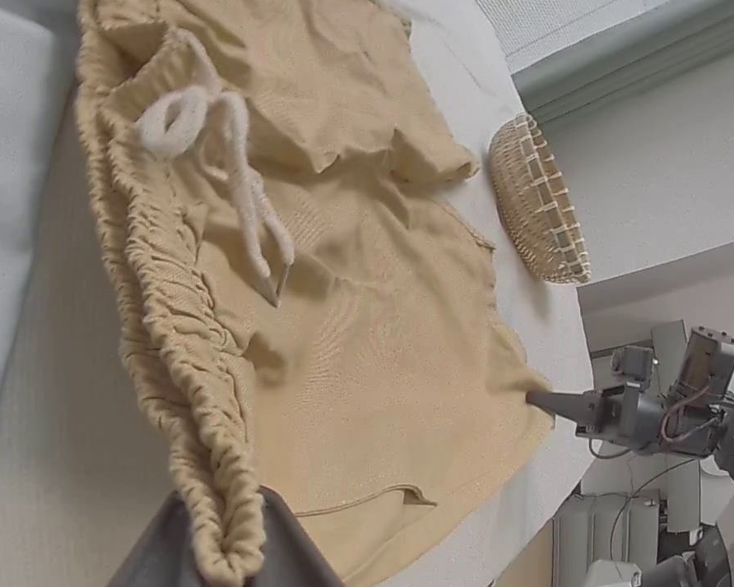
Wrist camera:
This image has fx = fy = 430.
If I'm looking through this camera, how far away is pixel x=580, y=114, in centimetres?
190.4 cm from the camera.
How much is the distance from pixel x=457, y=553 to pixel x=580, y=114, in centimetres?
Estimated: 208.4 cm.
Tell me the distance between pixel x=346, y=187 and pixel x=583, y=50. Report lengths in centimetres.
The distance is about 184.8 cm.
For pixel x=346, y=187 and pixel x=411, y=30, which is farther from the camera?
Pixel x=411, y=30 is the farther one.
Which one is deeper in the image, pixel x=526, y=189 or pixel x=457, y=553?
Pixel x=526, y=189 lies farther out.
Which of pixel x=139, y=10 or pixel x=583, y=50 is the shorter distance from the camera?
I'd say pixel x=139, y=10.
